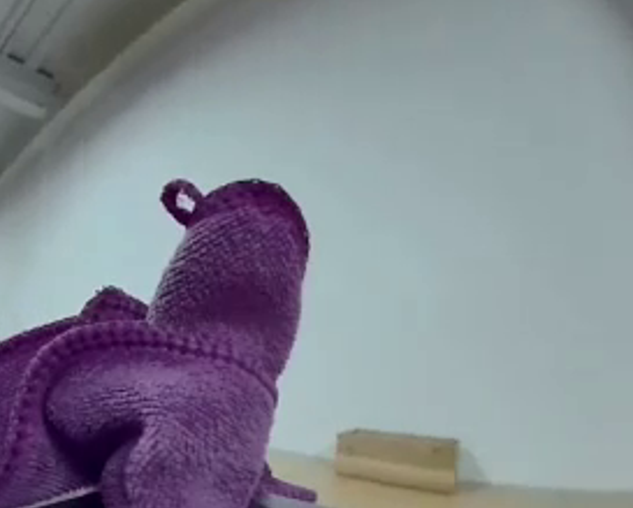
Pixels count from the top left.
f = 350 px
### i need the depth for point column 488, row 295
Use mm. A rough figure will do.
About 727 mm.

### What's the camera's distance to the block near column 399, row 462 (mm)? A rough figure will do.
About 564 mm.

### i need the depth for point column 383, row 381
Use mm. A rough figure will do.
About 749 mm.

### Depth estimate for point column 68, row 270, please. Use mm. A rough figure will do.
About 1434 mm.

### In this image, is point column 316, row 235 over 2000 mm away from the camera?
No.

